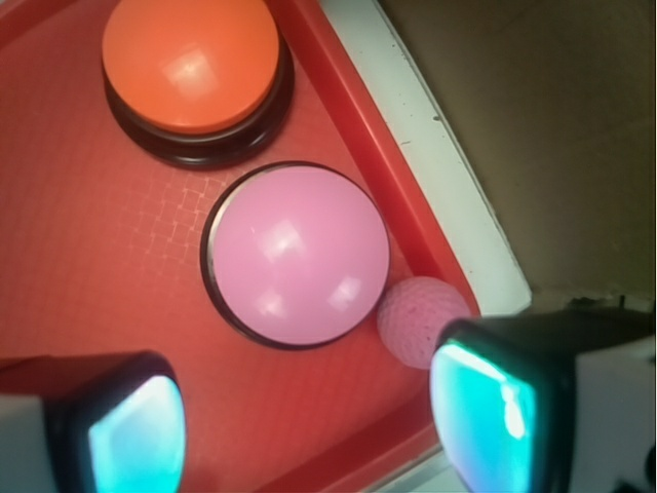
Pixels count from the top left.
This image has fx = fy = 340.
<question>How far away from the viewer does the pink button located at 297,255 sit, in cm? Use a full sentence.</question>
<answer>From the viewpoint of this photo, the pink button located at 297,255 is 13.0 cm away.</answer>
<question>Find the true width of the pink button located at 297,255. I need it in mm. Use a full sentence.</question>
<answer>A grasp on the pink button located at 297,255 requires a jaw opening of about 73 mm.</answer>
